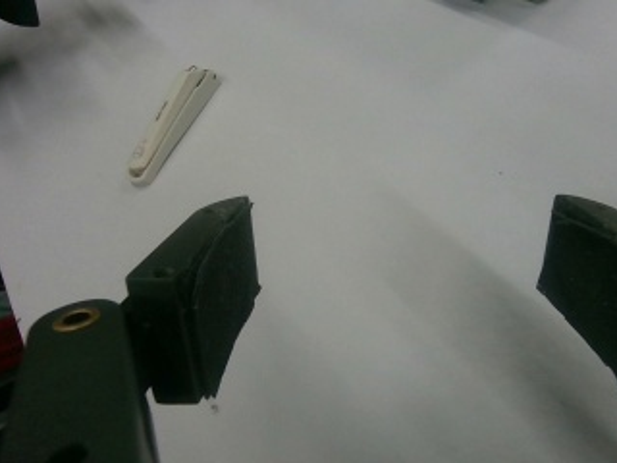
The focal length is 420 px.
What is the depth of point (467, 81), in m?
0.18
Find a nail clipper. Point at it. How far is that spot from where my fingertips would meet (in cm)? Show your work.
Where the fingertips would meet: at (402, 263), depth ≈ 11.2 cm
Nail clipper: at (170, 126), depth ≈ 21.3 cm
Forward = object depth - fingertip depth = 21.3 - 11.2 = 10.1 cm
Right of the fingertips ≈ -11.0 cm
Down from the fingertips ≈ -6.3 cm
Distance = √(forward² + right² + down²) = √(10.1² + (-11.0)² + (-6.3)²) = 16.2 cm
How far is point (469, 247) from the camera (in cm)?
14.2
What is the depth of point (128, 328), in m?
0.07
